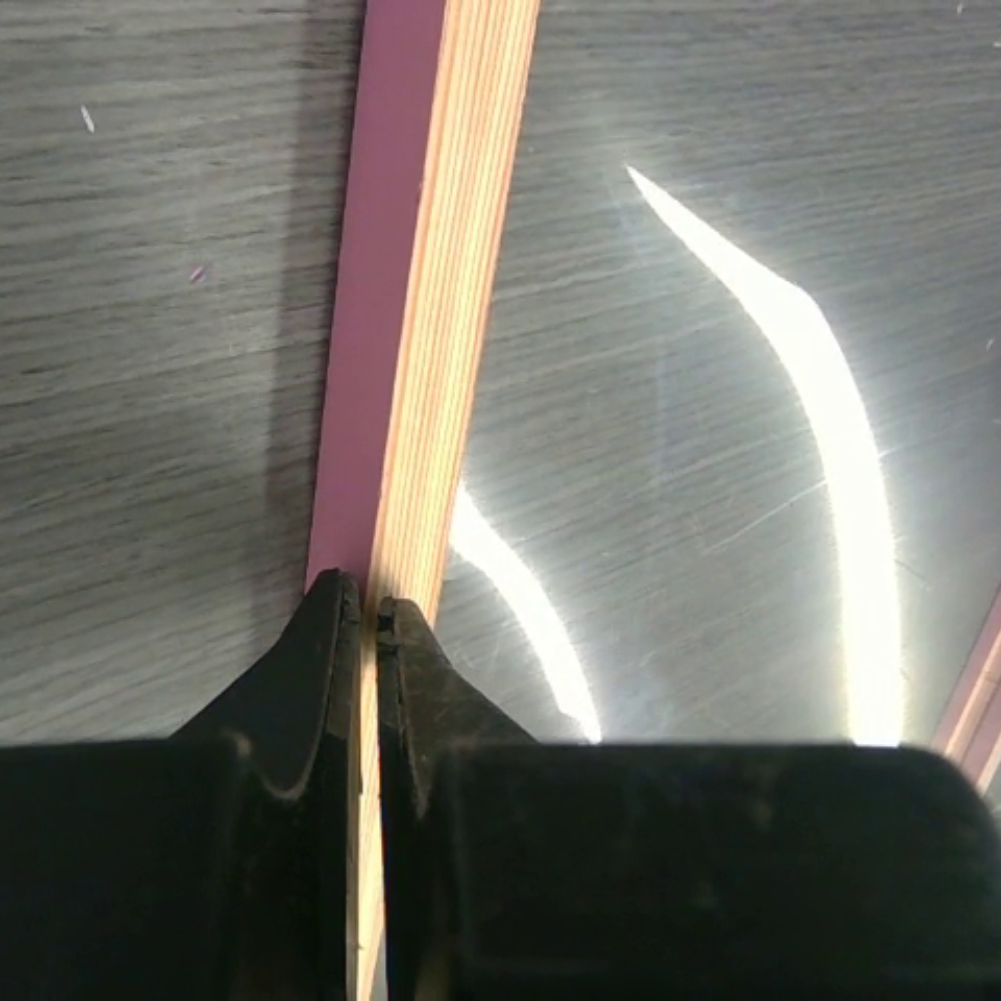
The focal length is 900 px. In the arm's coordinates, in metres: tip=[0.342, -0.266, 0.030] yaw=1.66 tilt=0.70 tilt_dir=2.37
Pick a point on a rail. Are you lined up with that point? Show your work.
Rail: pixel (430, 274)
Where the gripper would land if lowered vertically: (322, 568)
Offset right in the picture ≈ 0.009 m
Offset up in the picture ≈ 0.055 m
Picture right, in the arm's axes = (cos(yaw), sin(yaw)) = (cos(1.66), sin(1.66)) = (-0.089, 0.996)
Picture up, in the arm's axes = (-sin(yaw), cos(yaw)) = (-0.996, -0.089)
Move = offset right × picture right + offset up × picture up = 0.009 × (-0.089, 0.996) + 0.055 × (-0.996, -0.089) = (-0.056, 0.004) m
Target = tip + move = (0.342, -0.266) + (-0.056, 0.004) = (0.286, -0.262) m
Distance to move = √((-0.056)² + 0.004²) = 0.056 m
Lined up (within 0.02 m)? 0.056 ≥ 0.02, so no
